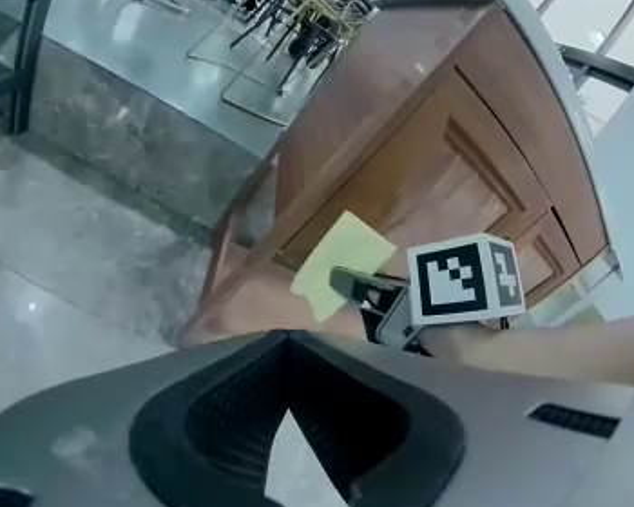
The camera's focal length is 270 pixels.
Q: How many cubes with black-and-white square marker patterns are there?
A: One
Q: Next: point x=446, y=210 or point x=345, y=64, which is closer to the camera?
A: point x=446, y=210
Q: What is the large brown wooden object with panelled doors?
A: A cabinet
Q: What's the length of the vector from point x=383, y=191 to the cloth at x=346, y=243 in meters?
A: 0.075 metres
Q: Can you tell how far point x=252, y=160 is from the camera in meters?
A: 0.648 metres
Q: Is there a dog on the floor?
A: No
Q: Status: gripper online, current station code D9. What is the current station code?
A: The current station code is D9.
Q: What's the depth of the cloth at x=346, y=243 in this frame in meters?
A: 0.326 metres
